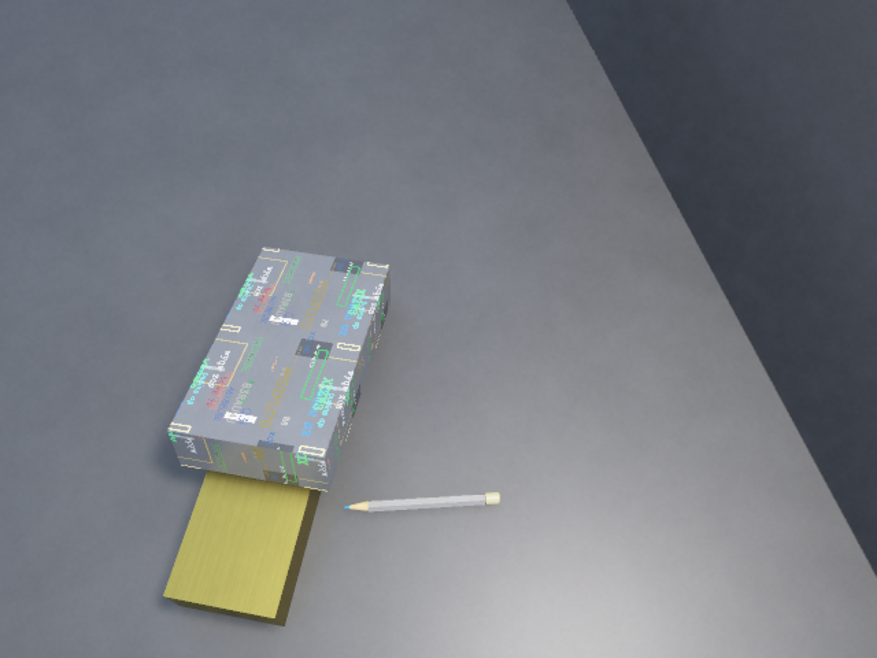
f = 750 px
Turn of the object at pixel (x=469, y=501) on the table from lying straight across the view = 3°
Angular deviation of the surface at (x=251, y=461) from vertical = 13°
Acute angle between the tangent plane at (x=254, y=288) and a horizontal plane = 13°
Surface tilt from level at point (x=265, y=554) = 0°
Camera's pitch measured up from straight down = 30°
